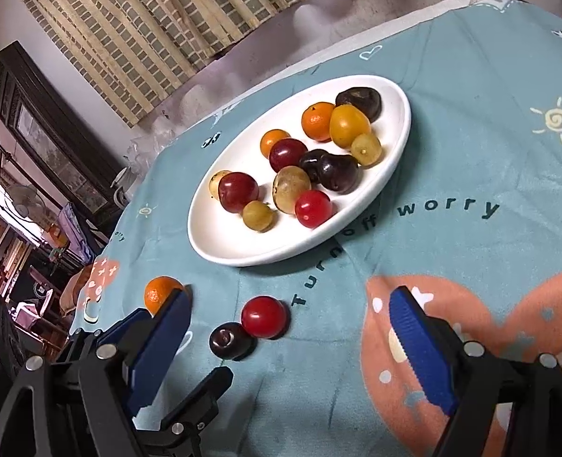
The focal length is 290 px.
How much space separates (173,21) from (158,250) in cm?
82.1

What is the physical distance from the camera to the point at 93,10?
30.52 inches

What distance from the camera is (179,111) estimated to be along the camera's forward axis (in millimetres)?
1224

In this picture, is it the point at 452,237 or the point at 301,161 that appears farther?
the point at 301,161

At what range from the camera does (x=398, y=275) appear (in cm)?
16.3

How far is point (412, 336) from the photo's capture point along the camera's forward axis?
0.292ft

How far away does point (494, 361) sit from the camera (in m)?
0.061

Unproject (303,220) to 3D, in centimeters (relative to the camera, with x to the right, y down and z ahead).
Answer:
(1.6, -0.5, 20.9)

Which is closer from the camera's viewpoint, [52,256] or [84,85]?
[84,85]

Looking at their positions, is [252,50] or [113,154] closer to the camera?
[252,50]

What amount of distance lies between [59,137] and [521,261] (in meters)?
1.804

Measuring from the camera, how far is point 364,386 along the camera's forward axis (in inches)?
5.28

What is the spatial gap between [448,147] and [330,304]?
0.483 feet

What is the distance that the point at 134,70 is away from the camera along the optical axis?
99.5cm

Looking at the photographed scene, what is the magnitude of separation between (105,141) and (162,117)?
0.513 m

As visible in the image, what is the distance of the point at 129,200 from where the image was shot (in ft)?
3.473

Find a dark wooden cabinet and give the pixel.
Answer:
(46, 137)

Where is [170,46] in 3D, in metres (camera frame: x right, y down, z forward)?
(-0.409, -0.653, 0.847)
